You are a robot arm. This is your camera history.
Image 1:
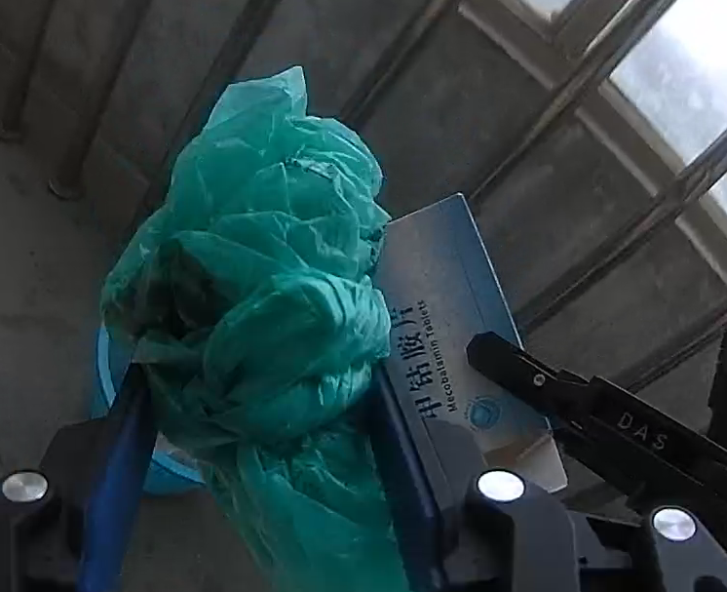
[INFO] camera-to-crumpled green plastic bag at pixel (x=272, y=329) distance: 10 cm
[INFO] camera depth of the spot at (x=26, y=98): 87 cm
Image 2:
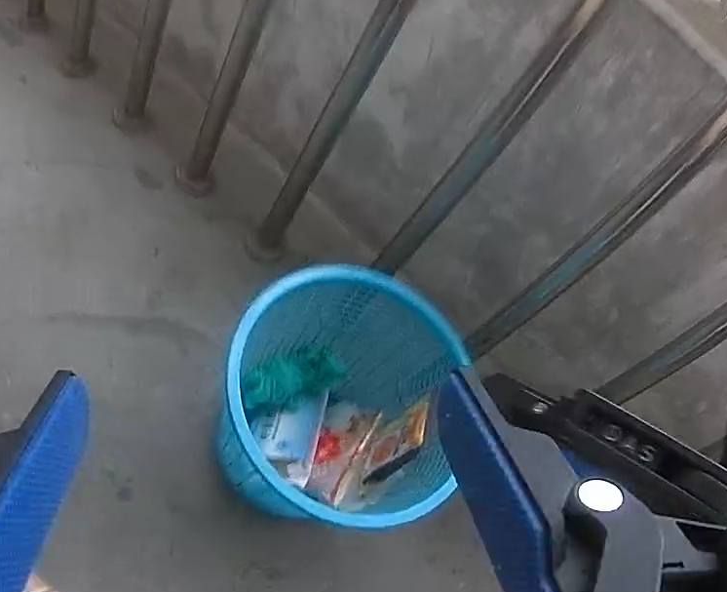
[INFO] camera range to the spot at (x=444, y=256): 82 cm
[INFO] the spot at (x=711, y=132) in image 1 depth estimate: 62 cm
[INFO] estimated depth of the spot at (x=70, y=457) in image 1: 8 cm
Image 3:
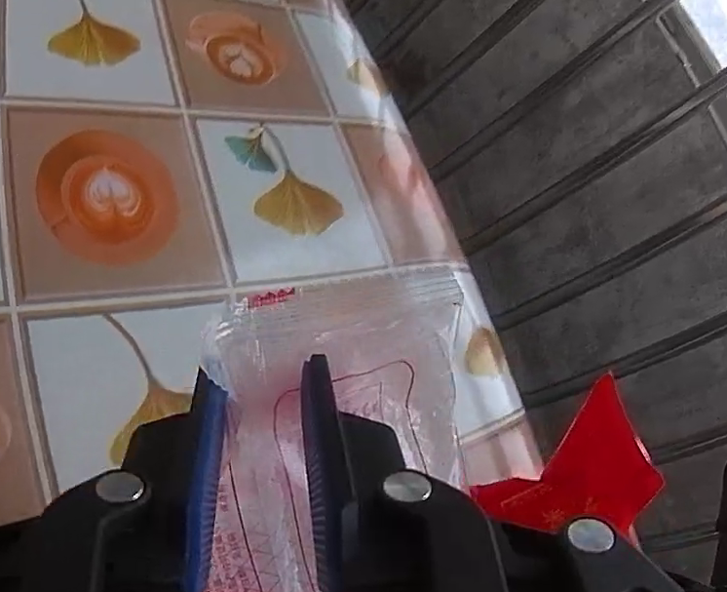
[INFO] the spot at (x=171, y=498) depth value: 8 cm
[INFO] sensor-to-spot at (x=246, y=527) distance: 11 cm
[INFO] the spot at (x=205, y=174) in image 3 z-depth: 28 cm
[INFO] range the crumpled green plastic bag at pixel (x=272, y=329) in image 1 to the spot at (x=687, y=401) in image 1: 91 cm
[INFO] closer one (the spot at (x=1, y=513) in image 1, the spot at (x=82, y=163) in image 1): The spot at (x=1, y=513) in image 1
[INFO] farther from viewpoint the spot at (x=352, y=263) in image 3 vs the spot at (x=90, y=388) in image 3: The spot at (x=352, y=263) in image 3
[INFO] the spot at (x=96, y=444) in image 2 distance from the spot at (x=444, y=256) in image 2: 51 cm
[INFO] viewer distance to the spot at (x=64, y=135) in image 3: 24 cm
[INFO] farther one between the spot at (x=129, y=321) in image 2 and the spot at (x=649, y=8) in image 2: The spot at (x=129, y=321) in image 2
